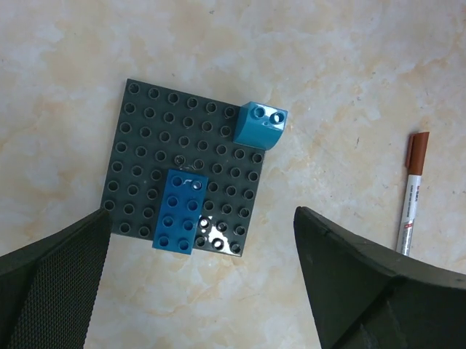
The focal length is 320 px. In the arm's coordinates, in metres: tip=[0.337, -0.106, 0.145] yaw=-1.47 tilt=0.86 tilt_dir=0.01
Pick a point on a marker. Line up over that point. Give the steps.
Marker: pixel (419, 138)
Spot straight below the gripper: (188, 197)
Offset right in the picture ~ 0.217 m
Offset up in the picture ~ 0.053 m
Picture right, in the arm's axes = (cos(yaw), sin(yaw)) = (cos(-1.47), sin(-1.47)) = (0.101, -0.995)
Picture up, in the arm's axes = (-sin(yaw), cos(yaw)) = (0.995, 0.101)
Move = offset right * picture right + offset up * picture up = 0.217 * (0.101, -0.995) + 0.053 * (0.995, 0.101) = (0.075, -0.211) m
Goal = tip + move = (0.337, -0.106) + (0.075, -0.211) = (0.412, -0.317) m
Distance to move = sqrt(0.075**2 + (-0.211)**2) = 0.224 m
Lined up already (within 0.02 m)? 0.224 >= 0.02, so no
